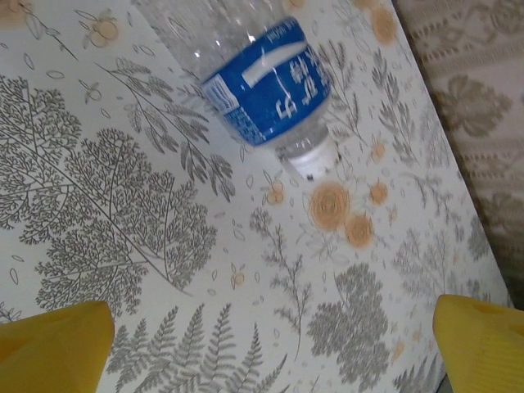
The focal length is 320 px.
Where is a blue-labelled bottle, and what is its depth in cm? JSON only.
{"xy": [250, 56], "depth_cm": 15.6}
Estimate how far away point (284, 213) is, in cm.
24.2
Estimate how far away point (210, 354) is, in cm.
22.5
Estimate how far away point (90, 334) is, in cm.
8.2
